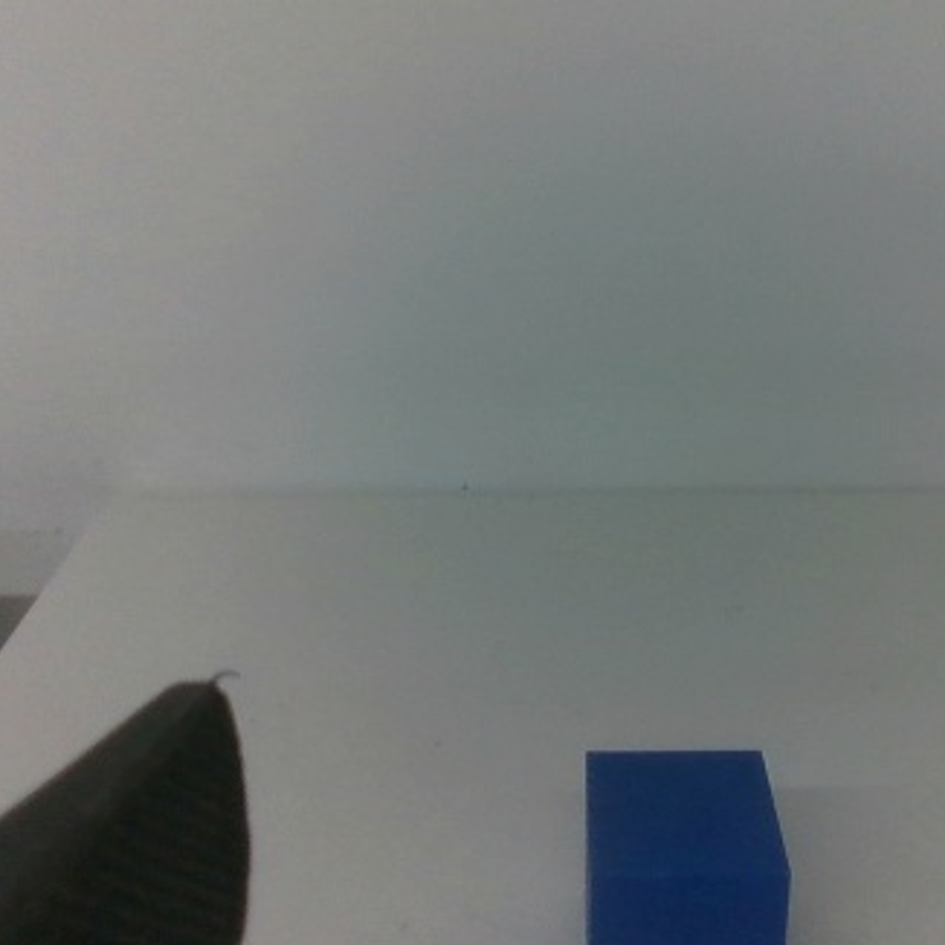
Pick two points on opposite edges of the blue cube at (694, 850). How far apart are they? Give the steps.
True span ~ 4.9 cm
Opposite edges: (589, 850), (784, 850)
Apparent span = 784 - 589 = 195 px
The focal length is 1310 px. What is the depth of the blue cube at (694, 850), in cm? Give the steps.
Depth = focal length * true span / apparent span = 1310 * 4.9 / 195 = 32.9 cm
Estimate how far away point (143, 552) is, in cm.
59.2
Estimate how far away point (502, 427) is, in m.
0.64
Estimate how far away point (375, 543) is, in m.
0.60
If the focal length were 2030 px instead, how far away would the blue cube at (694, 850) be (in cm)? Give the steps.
Depth = focal length * true span / apparent span = 2030 * 4.9 / 195 = 51.0 cm
